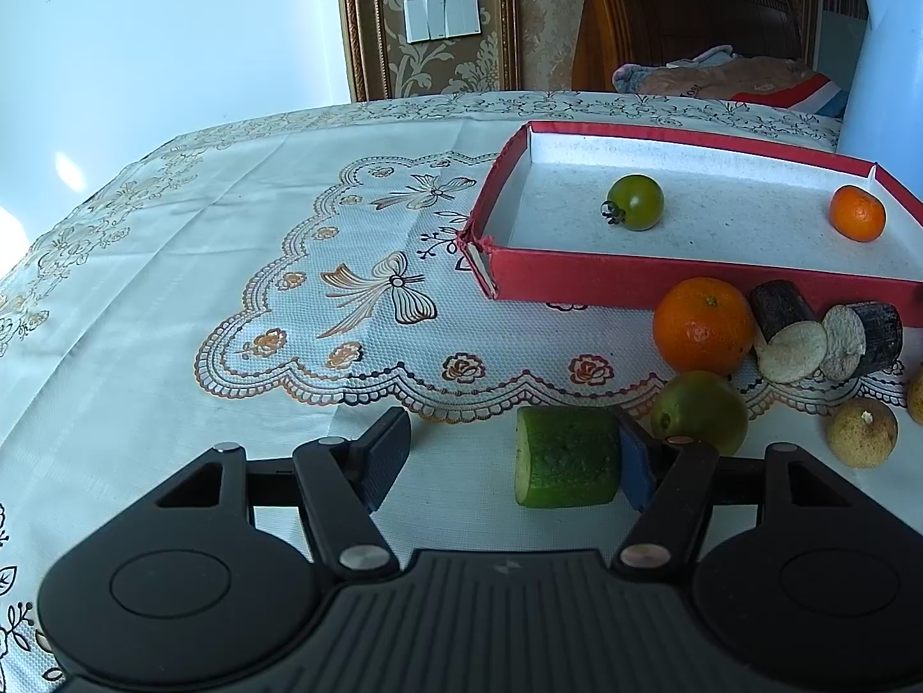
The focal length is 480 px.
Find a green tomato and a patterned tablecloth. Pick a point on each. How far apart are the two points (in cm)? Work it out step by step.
Green tomato: at (635, 203), depth: about 26.6 cm
Patterned tablecloth: at (288, 260), depth: about 27.1 cm
Difference in the image plane: about 20.9 cm
Depth difference = 27.1 - 26.6 = 0.5 cm
Straight-line distance = sqrt(difference in the image plane^2 + depth difference^2) = sqrt(20.9^2 + 0.5^2) = 20.9 cm
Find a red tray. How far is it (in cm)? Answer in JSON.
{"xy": [575, 277], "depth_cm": 21.0}
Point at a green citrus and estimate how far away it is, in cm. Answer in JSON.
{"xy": [700, 414], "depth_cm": 14.3}
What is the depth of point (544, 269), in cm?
20.8
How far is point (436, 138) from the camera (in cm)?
43.7
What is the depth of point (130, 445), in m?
0.16
